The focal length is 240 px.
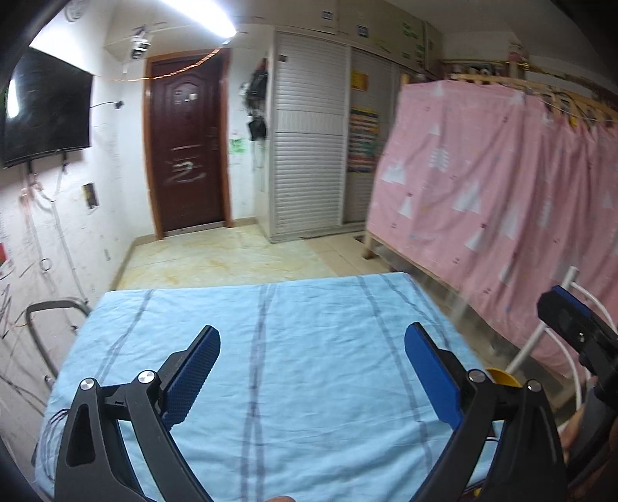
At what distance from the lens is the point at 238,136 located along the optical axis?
2.127 metres

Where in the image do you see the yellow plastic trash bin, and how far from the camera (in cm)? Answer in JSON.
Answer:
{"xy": [498, 377], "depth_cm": 33.0}

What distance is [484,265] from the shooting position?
41.72 inches

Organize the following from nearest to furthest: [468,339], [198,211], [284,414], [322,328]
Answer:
[284,414]
[322,328]
[468,339]
[198,211]

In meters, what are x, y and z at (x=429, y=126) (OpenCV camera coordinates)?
(0.815, -0.940, 1.278)

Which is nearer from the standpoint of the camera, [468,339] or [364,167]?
[468,339]

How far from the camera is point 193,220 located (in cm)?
240.6

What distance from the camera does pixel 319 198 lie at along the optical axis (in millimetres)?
2220

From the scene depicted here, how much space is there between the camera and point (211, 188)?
2347mm

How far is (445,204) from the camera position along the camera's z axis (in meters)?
1.282

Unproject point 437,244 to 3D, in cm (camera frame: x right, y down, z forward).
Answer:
(80.0, -11.9, 135.2)

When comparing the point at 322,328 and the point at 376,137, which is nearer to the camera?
the point at 322,328

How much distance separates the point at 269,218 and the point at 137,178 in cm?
149.3

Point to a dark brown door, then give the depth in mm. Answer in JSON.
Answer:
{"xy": [185, 151], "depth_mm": 2036}

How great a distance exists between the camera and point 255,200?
244.3 centimetres

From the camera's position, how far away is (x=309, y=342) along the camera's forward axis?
286 mm

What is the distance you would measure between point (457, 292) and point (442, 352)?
1410 mm

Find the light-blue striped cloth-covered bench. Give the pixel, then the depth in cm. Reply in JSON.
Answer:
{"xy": [309, 348], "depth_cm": 27.8}

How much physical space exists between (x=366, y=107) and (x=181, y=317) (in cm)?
246.8

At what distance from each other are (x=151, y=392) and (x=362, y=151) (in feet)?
8.265
